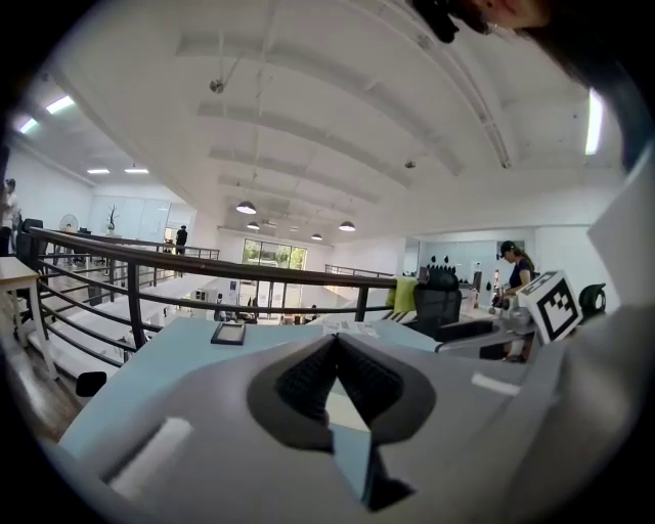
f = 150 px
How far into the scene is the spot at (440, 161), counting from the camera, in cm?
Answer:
257.0 cm
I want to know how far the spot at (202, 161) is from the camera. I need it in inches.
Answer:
125.3 in
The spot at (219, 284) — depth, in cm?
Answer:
599.9 cm
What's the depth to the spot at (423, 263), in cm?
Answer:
528.7 cm
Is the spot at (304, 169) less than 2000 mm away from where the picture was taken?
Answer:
No
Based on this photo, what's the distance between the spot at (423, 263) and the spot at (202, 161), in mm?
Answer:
7997 mm
